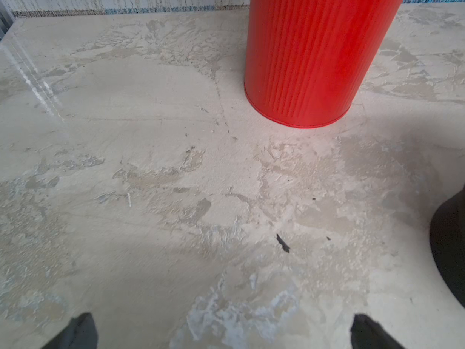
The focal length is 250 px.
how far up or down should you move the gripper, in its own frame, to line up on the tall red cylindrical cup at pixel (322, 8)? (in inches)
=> 4.2in up
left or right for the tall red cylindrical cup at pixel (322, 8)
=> Right
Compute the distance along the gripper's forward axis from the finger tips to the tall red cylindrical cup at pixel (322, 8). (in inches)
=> 4.6in
